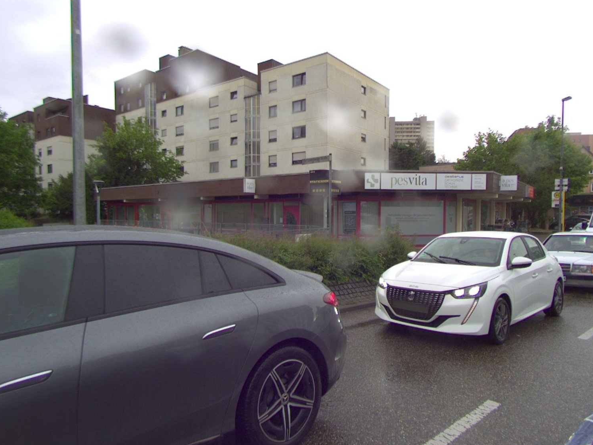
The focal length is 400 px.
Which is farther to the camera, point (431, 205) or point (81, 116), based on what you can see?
point (431, 205)

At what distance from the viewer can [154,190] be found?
101 ft

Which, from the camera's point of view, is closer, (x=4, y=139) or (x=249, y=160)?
(x=4, y=139)

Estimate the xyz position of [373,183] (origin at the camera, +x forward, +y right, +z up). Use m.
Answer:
(20.37, 3.92, 1.90)

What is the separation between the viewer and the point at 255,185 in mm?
24317

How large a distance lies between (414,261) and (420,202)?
17.0m

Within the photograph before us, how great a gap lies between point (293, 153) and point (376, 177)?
23.8 meters

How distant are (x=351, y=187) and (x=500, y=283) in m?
15.5

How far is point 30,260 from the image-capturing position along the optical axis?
1.77 meters

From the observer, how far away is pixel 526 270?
5.89 metres

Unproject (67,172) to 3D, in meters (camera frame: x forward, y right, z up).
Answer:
(57.17, -33.84, 7.08)

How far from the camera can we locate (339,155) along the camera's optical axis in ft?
140

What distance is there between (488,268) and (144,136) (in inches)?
1537

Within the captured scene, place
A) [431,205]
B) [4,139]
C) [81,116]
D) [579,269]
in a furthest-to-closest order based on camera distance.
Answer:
1. [4,139]
2. [431,205]
3. [579,269]
4. [81,116]

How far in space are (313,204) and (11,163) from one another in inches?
1210

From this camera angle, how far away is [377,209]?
72.1ft

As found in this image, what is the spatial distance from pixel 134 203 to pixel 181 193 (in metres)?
8.46

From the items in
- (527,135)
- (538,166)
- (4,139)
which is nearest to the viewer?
(4,139)

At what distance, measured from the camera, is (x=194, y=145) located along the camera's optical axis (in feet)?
174

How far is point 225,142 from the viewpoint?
49.4 meters

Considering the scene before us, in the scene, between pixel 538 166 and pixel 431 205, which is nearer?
pixel 431 205

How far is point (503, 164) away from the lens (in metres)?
40.1

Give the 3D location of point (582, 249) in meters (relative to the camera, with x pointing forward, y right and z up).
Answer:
(10.14, 7.10, -0.66)
